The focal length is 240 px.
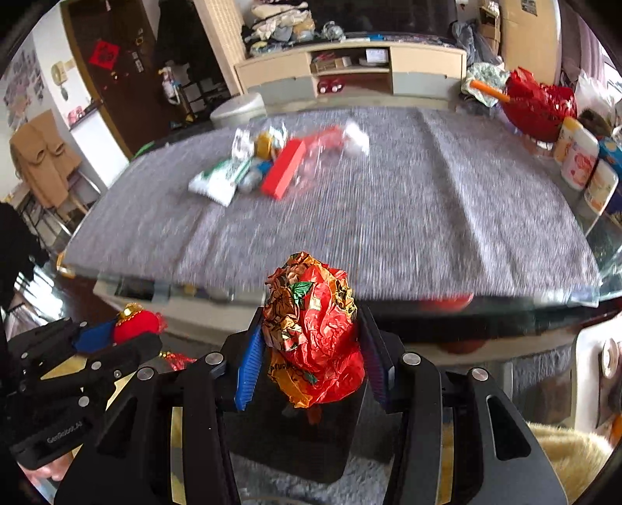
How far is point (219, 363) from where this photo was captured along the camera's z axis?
0.074 metres

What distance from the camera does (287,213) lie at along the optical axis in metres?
0.259

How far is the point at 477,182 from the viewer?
0.235m

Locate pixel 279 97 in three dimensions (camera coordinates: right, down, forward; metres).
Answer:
(-0.207, -1.070, 1.358)

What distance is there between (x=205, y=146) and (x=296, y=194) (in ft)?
1.035

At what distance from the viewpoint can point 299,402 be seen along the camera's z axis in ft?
0.330

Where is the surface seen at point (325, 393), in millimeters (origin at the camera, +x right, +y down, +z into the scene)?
(7, 69, 105)

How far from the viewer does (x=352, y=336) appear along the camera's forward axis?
0.105 metres

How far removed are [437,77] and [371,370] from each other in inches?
64.79

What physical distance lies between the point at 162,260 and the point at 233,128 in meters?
0.359

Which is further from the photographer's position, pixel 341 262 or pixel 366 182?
pixel 366 182

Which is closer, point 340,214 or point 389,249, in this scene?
point 389,249

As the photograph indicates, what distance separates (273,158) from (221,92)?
6.508 ft

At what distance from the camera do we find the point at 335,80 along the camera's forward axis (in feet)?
4.335

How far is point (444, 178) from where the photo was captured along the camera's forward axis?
0.802 feet

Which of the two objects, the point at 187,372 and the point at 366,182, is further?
the point at 366,182

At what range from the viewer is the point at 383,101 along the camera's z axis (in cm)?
125.8

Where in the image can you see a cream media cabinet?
[350, 74]
